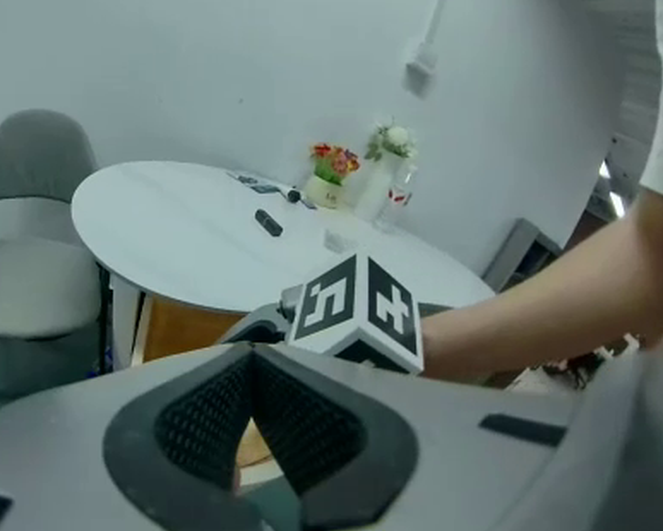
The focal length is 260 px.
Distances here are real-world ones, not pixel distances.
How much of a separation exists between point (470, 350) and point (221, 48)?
2.830ft

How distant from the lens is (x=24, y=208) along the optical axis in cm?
48.7

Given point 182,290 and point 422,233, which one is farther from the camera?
point 422,233

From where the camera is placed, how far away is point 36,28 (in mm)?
228

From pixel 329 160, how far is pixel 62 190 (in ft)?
2.801

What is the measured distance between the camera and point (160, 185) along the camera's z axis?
1.425 ft

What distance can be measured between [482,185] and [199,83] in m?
1.252

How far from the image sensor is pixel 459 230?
49.70 inches

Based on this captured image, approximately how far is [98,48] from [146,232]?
70.3 cm

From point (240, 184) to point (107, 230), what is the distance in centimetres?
44.4

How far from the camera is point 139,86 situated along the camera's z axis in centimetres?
49.8

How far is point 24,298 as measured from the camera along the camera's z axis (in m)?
0.331

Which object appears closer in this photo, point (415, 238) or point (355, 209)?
point (355, 209)

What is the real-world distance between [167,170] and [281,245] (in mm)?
360

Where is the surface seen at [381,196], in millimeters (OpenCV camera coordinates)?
(172, -226, 870)

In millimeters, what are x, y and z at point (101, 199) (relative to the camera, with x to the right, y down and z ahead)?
(-367, -97, 300)

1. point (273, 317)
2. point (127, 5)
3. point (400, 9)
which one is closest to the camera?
point (273, 317)

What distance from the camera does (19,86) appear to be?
0.297 metres

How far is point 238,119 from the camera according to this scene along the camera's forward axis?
2.205ft

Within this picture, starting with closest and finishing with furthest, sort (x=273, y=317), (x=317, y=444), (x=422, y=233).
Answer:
(x=317, y=444), (x=273, y=317), (x=422, y=233)

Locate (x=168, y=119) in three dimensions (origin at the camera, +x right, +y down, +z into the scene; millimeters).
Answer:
(-472, -440, 588)

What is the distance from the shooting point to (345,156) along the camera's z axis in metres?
0.763

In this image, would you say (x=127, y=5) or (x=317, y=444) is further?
(x=127, y=5)
